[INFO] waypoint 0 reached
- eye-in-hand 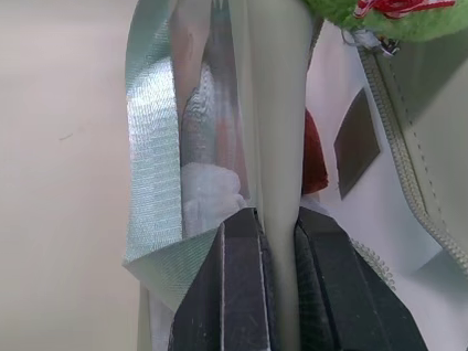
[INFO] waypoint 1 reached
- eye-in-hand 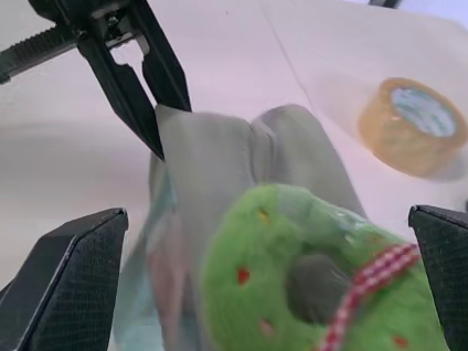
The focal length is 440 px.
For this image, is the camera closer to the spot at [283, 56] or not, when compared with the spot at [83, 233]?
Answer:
No.
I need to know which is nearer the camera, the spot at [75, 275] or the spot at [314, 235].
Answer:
spot at [75, 275]
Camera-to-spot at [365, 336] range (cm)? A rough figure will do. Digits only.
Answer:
13
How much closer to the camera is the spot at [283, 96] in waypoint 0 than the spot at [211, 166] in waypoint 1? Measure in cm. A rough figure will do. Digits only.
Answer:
8
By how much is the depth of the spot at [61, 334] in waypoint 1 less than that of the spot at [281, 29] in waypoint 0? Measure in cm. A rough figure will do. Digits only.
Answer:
4
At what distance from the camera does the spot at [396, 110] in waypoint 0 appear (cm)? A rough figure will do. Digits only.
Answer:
12
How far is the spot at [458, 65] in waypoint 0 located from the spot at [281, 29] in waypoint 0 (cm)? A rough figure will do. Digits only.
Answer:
6
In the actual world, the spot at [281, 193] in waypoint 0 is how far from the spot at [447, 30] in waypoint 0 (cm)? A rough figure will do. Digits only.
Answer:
6
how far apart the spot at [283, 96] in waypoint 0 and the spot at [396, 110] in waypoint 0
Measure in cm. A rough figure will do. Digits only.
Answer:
5
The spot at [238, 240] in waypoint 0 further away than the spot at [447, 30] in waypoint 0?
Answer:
No.
